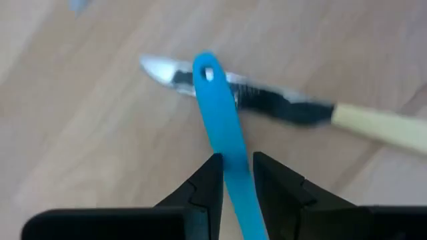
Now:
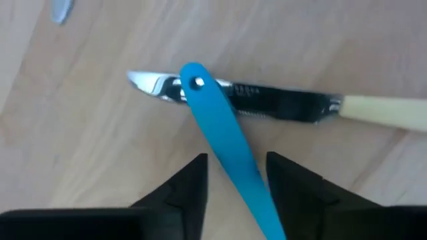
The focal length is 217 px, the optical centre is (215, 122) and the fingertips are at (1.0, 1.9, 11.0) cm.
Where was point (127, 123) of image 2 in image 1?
[122, 106]
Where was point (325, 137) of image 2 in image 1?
[313, 140]
